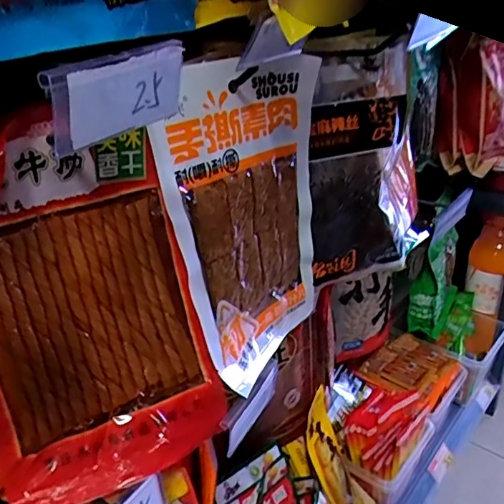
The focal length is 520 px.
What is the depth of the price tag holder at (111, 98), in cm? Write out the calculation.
Edges: (38, 82), (183, 48)
True size ≈ 7.5 cm
Apparent size = √((183 - 38)² + (82 - 48)²) = 149 px
Distance = focal length · true size / apparent size = 520 · 7.5 / 149 = 26.2 cm
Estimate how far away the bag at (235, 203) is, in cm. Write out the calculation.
Edges: (235, 58), (226, 385)
True size ≈ 27.1 cm
Apparent size = √((235 - 226)² + (385 - 58)²) = 327 px
Distance = focal length · true size / apparent size = 520 · 27.1 / 327 = 43.1 cm
